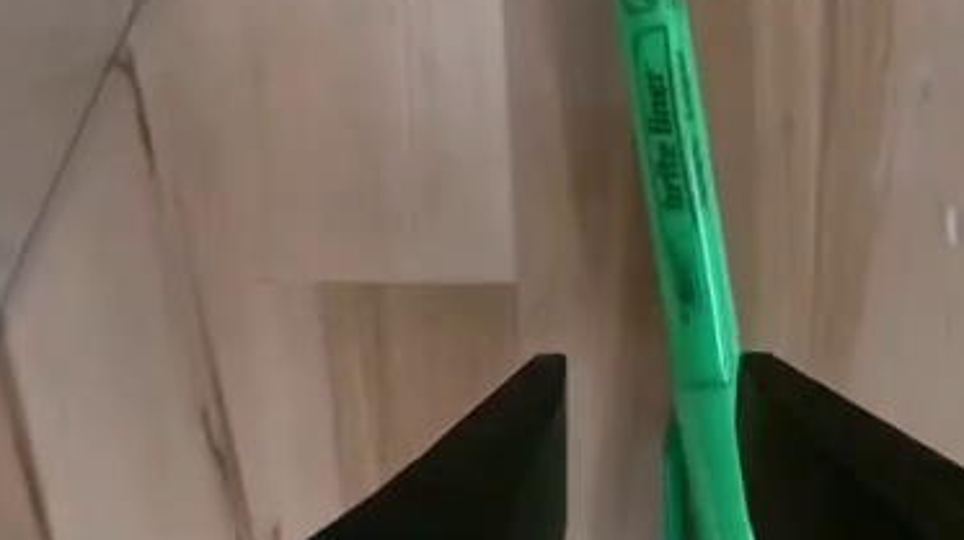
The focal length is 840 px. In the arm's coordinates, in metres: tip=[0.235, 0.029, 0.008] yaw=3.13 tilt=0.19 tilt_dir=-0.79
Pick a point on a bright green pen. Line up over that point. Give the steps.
Bright green pen: at (665, 166)
Where the gripper would land: (665, 353)
Gap right in the image ≈ 0.000 m
Gap up in the image ≈ 0.027 m
Image right, in the arm's axes = (cos(yaw), sin(yaw)) = (cos(3.13), sin(3.13)) = (-1.000, 0.012)
Image up, in the arm's axes = (-sin(yaw), cos(yaw)) = (-0.012, -1.000)
Move = gap right × image right + gap up × image up = 0.000 × (-1.000, 0.012) + 0.027 × (-0.012, -1.000) = (0.000, -0.027) m
Goal = tip + move = (0.235, 0.029) + (0.000, -0.027) = (0.235, 0.002) m
Length of the move = √(0.000² + (-0.027)²) = 0.027 m
Lined up already (within 0.02 m)? 0.027 ≥ 0.02, so no
